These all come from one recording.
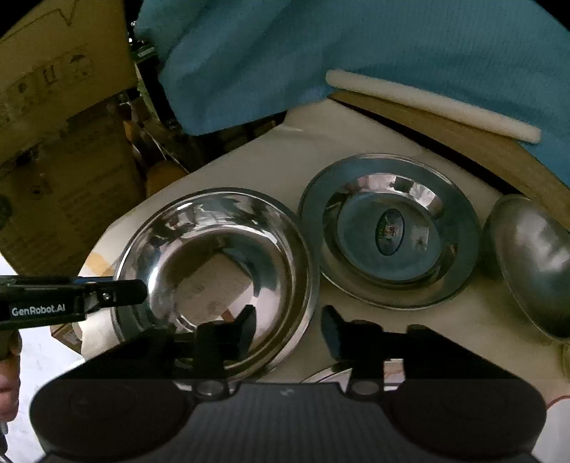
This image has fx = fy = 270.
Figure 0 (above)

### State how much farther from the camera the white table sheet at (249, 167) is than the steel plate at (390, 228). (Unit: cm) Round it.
About 5 centimeters

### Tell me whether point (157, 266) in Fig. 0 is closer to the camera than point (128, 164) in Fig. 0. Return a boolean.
True

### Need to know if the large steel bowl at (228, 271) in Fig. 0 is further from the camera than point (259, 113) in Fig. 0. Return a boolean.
False

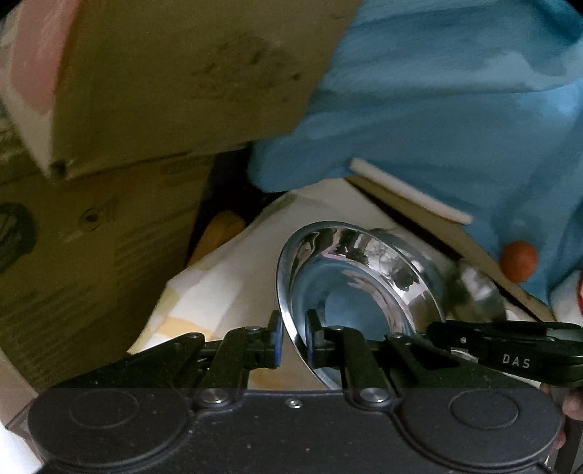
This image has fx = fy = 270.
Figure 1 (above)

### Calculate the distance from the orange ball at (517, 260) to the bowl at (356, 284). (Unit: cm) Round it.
About 34 centimeters

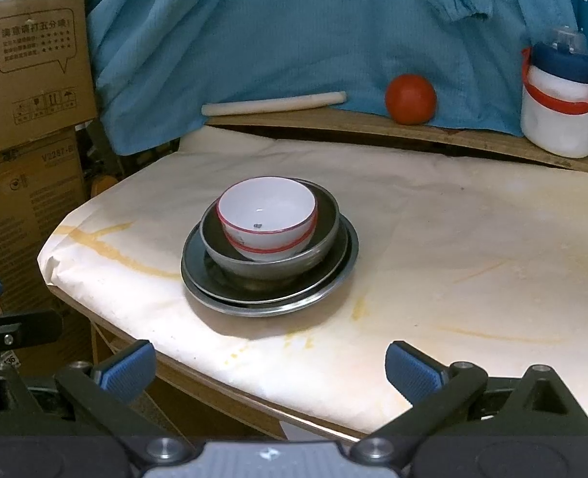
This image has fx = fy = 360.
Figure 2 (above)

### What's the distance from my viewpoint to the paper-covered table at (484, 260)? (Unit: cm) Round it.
About 31 centimeters

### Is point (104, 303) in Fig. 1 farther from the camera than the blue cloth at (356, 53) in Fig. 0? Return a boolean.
False

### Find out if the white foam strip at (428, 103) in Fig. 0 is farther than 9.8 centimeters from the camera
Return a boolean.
True

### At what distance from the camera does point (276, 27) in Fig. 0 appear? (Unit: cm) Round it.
About 17 centimeters

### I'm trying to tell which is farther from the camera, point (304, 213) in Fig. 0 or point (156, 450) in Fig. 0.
Point (304, 213) in Fig. 0

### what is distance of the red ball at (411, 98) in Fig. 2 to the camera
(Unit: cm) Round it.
About 41 centimeters

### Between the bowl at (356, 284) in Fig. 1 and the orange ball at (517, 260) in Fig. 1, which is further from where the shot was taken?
The orange ball

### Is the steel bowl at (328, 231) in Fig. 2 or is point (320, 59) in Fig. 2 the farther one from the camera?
Point (320, 59) in Fig. 2

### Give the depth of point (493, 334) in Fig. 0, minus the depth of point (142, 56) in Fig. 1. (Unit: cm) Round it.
10 centimeters

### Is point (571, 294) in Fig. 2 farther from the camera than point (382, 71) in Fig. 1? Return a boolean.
True

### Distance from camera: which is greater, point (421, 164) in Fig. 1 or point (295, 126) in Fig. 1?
Point (421, 164) in Fig. 1

